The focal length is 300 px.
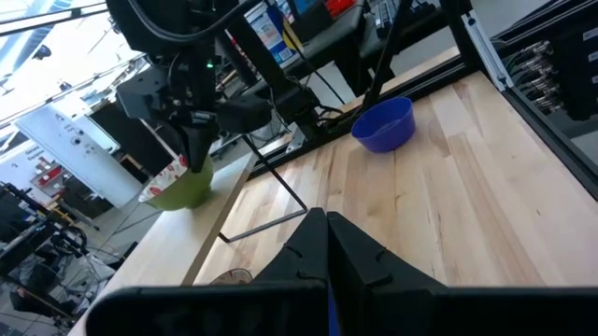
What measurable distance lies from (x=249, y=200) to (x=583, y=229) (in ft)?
1.94

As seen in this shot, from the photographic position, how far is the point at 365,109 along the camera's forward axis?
646 millimetres

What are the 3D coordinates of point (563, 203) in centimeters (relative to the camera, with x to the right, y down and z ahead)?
(24.9, 3.1, 28.4)

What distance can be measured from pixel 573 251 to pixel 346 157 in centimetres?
39.2

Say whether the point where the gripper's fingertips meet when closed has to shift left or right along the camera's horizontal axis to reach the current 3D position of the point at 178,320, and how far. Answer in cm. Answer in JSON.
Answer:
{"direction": "left", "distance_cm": 2.5}

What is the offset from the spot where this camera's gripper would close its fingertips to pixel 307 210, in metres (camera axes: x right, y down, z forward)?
(0.001, 0.052, 0.431)

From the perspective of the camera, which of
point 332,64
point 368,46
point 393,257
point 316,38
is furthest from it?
point 316,38

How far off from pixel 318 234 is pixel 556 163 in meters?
0.36

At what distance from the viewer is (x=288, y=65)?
0.94 meters

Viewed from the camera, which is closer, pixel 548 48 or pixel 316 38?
pixel 548 48

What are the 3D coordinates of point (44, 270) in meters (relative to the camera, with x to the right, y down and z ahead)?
(-2.713, 1.049, 3.156)

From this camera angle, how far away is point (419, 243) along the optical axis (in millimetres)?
348

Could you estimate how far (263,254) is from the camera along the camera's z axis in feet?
1.70

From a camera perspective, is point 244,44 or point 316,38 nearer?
point 244,44

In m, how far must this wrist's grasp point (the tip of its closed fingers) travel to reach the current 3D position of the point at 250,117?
0.24

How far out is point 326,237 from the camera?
0.08 m

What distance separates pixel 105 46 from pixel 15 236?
2754 mm

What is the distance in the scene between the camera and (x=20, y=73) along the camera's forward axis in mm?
3795

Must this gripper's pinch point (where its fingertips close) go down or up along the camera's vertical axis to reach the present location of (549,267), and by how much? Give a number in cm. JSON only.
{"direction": "down", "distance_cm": 6.2}

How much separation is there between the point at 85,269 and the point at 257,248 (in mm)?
3659

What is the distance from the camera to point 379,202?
444 millimetres

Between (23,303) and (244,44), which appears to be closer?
(244,44)

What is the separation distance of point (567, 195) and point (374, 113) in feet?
1.15

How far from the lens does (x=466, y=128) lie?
452 millimetres

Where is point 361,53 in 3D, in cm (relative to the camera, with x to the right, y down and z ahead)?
(17.5, -34.5, 88.7)

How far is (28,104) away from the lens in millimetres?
3911

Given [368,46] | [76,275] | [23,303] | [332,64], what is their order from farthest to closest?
[76,275], [23,303], [332,64], [368,46]
